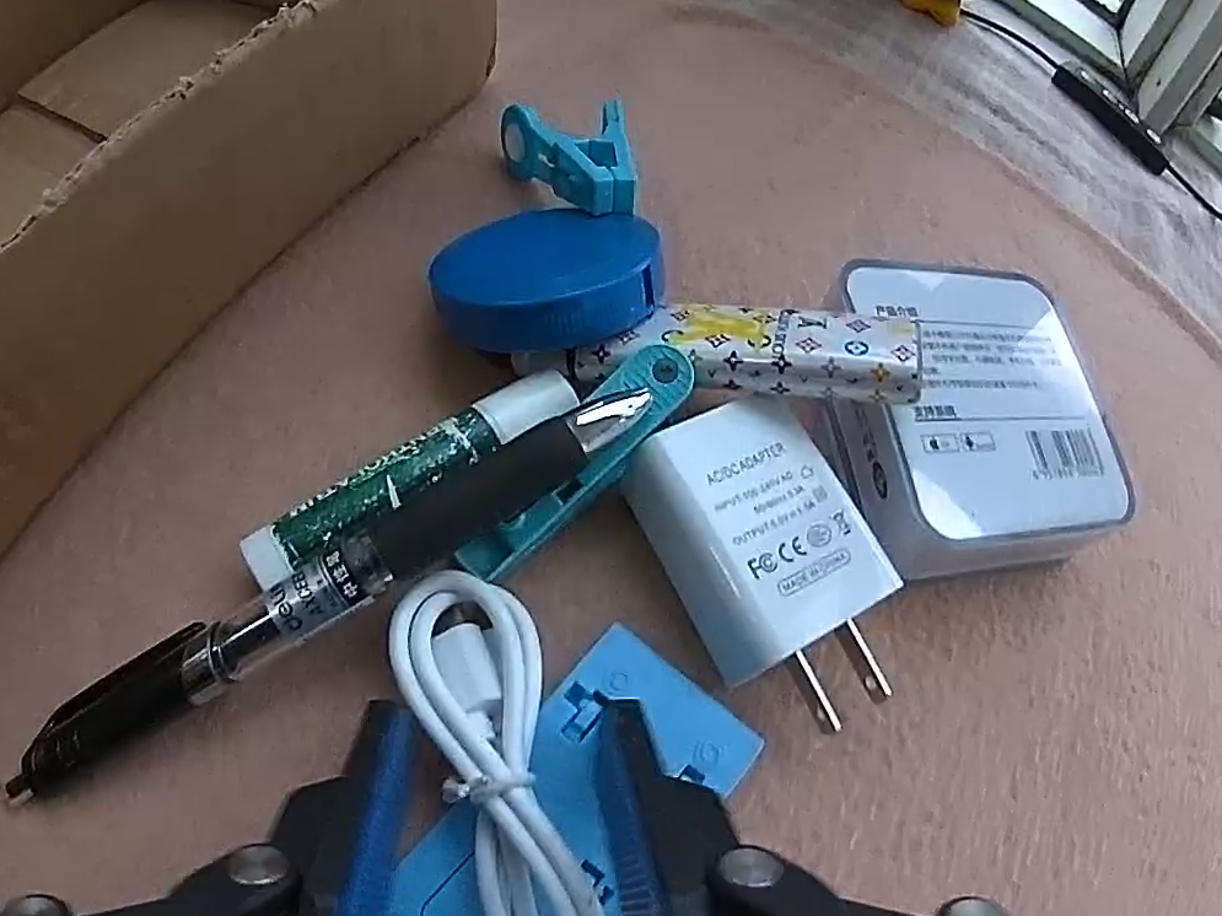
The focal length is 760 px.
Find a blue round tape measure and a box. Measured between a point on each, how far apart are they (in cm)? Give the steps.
Blue round tape measure: pixel (561, 275), depth ≈ 13.9 cm
Box: pixel (37, 182), depth ≈ 18.2 cm
Difference in the image plane ≈ 16.3 cm
Depth difference = 18.2 − 13.9 = 4.3 cm
Total distance = √(difference in the image plane² + depth difference²) = √(16.3² + 4.3²) = 16.9 cm
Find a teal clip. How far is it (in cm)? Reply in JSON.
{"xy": [657, 370], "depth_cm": 13.7}
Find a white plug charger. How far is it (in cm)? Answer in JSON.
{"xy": [746, 513], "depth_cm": 12.8}
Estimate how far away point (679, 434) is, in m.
0.13
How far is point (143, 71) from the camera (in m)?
0.20
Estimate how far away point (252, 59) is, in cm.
11.2
